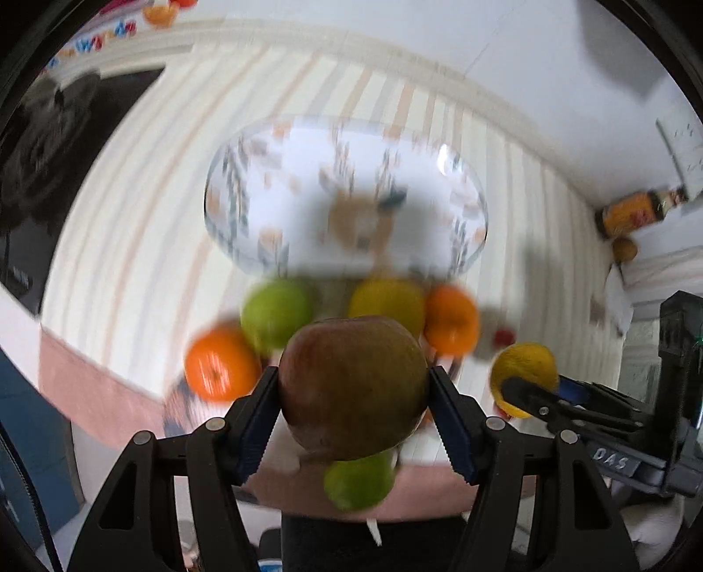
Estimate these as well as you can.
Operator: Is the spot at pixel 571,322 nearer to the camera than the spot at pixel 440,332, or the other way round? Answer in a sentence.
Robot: That would be the spot at pixel 440,332.
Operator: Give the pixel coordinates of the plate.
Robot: 290,211
